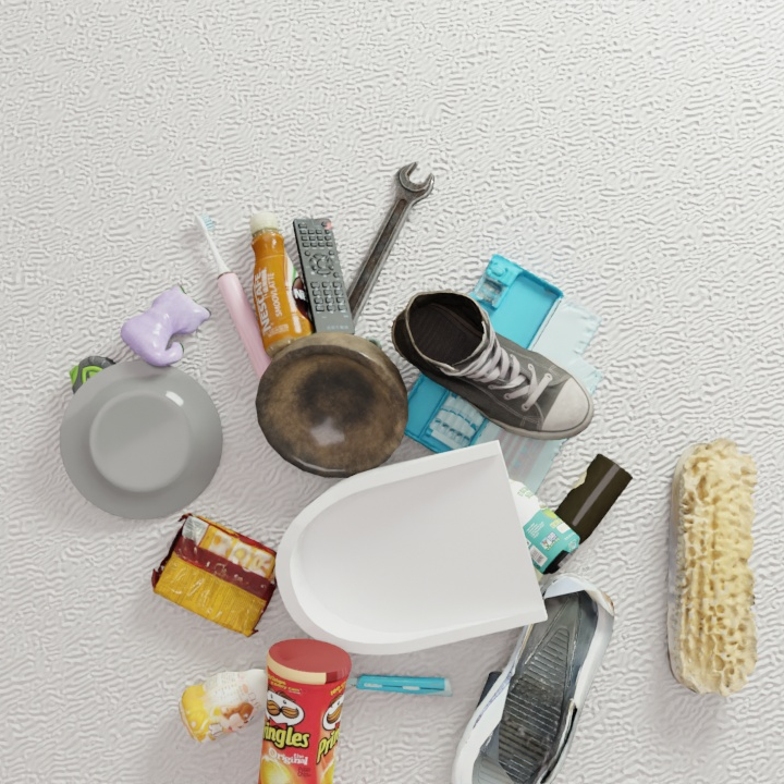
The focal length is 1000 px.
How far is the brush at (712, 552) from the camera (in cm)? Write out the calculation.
Opposite edges: (712, 441), (712, 693)
True size parallel to the image plane ≈ 27.0 cm
Size in the image = 693 - 441 = 252 px
Distance = focal length · true size / size in the image = 1000 · 27.0 / 252 = 107.1 cm
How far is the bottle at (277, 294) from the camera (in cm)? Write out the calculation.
Opposite edges: (251, 218), (290, 342)
True size parallel to the image plane ≈ 14.6 cm
Size in the image = √((290 - 251)² + (342 - 218)²) = 130 px
Distance = focal length · true size / size in the image = 1000 · 14.6 / 130 = 112.3 cm
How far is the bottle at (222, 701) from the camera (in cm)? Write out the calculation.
Opposite edges: (181, 719), (266, 685)
True size parallel to the image plane ≈ 9.8 cm
Size in the image = √((266 - 181)² + (719 - 685)²) = 92 px
Distance = focal length · true size / size in the image = 1000 · 9.8 / 92 = 106.5 cm
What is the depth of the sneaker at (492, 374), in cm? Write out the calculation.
Opposite edges: (407, 303), (577, 434)
True size parallel to the image plane ≈ 22.3 cm
Size in the image = √((577 - 407)² + (434 - 303)²) = 215 px
Distance = focal length · true size / size in the image = 1000 · 22.3 / 215 = 103.7 cm
